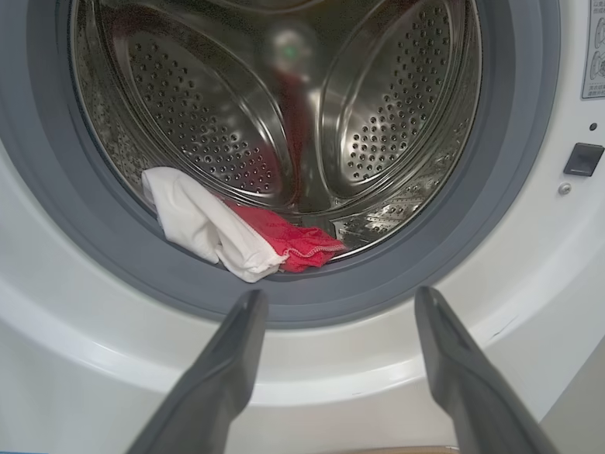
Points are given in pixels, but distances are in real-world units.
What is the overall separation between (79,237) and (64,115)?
0.08 meters

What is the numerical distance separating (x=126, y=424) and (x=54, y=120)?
277 mm

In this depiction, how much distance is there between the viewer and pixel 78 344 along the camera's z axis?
0.31m

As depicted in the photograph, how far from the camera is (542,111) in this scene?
22.2 centimetres

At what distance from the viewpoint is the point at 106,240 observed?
0.28 metres

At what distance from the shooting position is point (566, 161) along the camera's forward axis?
0.790 feet

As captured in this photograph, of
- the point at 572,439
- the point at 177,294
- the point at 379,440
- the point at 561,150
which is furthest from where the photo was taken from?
the point at 572,439

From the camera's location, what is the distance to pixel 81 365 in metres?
0.31

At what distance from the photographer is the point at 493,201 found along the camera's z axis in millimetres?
254

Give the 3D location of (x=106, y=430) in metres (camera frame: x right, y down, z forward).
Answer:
(-0.186, 0.194, 0.364)

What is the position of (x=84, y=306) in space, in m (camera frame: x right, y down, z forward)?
(-0.166, 0.061, 0.299)

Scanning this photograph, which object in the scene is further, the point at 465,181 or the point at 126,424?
the point at 126,424

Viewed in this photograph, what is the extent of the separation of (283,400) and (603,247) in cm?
29.7

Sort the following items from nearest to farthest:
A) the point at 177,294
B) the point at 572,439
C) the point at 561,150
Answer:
the point at 561,150 → the point at 177,294 → the point at 572,439

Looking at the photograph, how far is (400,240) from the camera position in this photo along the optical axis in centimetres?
32.3

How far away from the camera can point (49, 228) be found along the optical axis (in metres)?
0.26

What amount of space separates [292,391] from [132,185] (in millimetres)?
229

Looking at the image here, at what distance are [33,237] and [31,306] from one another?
0.06 meters

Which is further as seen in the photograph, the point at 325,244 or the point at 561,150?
the point at 325,244

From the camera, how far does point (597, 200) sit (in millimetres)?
252

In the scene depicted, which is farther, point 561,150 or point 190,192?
point 190,192

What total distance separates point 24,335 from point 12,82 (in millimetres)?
184

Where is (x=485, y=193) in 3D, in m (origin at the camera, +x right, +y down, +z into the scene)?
(0.128, -0.023, 0.252)
